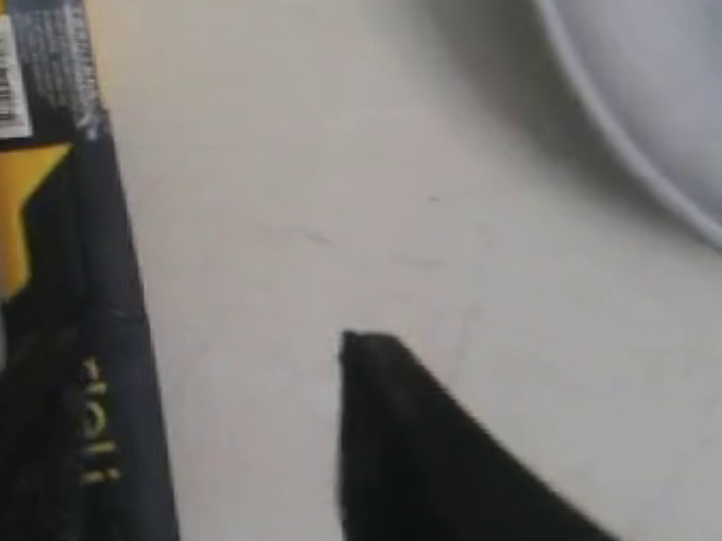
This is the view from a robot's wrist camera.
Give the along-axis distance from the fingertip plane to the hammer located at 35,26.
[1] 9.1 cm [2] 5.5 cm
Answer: 1
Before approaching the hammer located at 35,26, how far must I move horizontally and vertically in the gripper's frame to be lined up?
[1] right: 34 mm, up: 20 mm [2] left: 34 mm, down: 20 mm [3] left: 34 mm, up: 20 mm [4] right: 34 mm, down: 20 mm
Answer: 3
